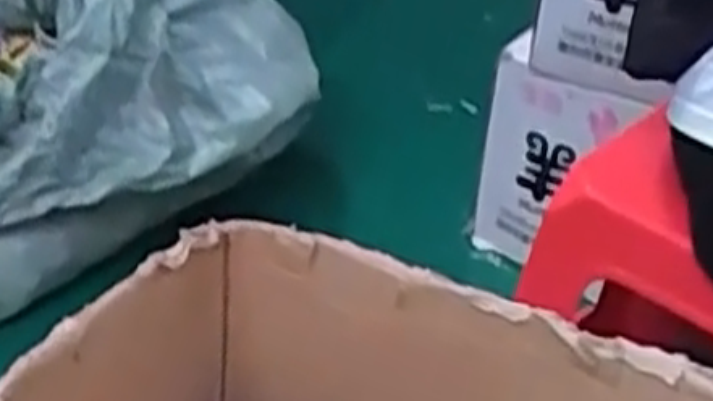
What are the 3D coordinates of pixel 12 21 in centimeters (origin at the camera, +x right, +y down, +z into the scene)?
(-48.5, -25.2, 169.3)

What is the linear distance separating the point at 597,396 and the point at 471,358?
8.7cm

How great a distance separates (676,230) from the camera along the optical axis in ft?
3.158

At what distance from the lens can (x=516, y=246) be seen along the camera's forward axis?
1.678m

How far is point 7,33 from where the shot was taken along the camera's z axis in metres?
1.708

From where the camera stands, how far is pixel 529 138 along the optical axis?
1.586m

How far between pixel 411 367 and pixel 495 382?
0.062 metres

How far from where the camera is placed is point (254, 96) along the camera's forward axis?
159.5cm

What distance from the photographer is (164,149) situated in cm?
150.2

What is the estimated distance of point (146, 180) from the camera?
1513 millimetres

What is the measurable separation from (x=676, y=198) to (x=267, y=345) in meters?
0.352

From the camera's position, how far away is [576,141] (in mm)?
1546

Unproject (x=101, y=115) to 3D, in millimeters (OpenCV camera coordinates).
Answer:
(-323, -108, 1524)

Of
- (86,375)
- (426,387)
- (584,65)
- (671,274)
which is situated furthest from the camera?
(584,65)

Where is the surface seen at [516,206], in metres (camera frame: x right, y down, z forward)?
(0.218, 0.008, 1.636)

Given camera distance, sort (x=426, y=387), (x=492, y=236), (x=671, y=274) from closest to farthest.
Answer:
(x=426, y=387) < (x=671, y=274) < (x=492, y=236)

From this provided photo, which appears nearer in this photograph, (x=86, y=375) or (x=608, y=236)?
(x=86, y=375)

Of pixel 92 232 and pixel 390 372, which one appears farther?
pixel 92 232

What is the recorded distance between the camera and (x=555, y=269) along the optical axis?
1144mm

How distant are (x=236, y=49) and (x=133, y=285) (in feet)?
3.323

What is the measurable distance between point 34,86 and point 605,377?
90.5 centimetres

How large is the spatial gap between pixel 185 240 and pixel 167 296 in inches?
1.69

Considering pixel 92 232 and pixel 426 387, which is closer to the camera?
pixel 426 387
